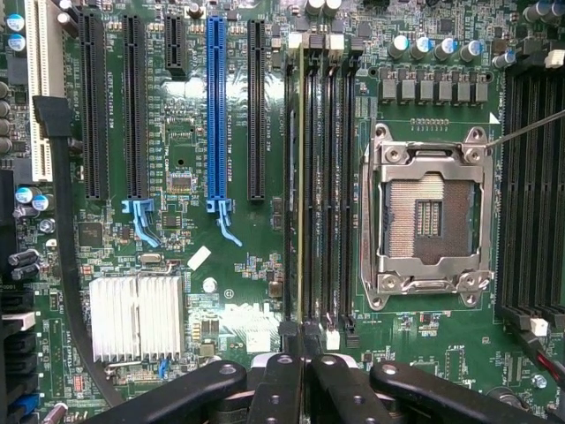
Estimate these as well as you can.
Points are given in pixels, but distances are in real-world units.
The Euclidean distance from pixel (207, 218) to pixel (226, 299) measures 4.5 cm.
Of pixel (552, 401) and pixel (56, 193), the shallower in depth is pixel (56, 193).
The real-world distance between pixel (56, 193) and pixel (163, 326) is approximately 8.3 cm.
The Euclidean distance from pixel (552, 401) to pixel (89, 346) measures 27.2 cm.
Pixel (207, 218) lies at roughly 18.5 cm from the camera.
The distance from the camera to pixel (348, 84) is 18.3 cm.
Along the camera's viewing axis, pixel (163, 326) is 17.8 cm out.
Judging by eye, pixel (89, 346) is 18.0 cm from the camera.
